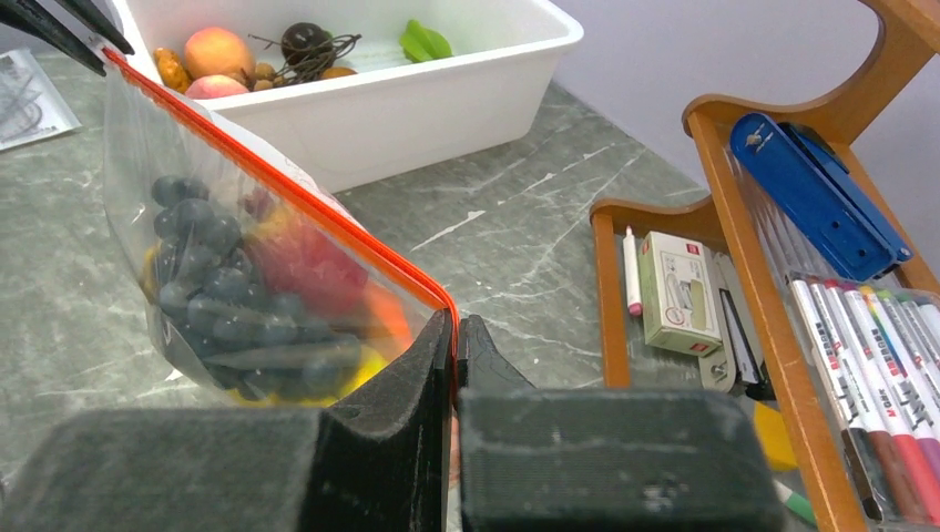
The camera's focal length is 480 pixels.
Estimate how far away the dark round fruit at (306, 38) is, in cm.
59.5
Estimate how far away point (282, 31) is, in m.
0.606
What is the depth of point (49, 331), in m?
0.370
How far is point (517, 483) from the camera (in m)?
0.029
